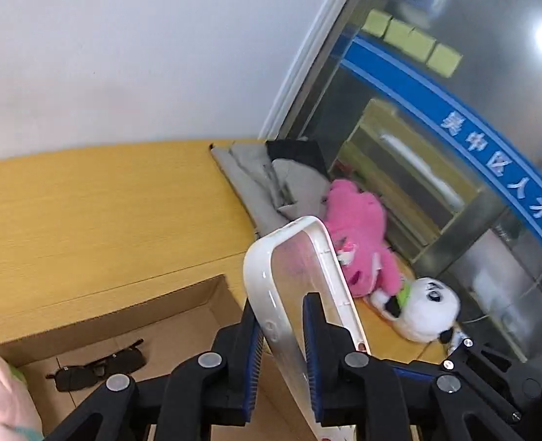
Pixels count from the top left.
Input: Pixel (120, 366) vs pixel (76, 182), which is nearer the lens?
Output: Pixel (120, 366)
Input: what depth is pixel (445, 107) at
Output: 62.4 centimetres
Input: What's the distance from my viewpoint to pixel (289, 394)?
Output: 35.4 centimetres
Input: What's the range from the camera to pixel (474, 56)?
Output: 53.4 centimetres
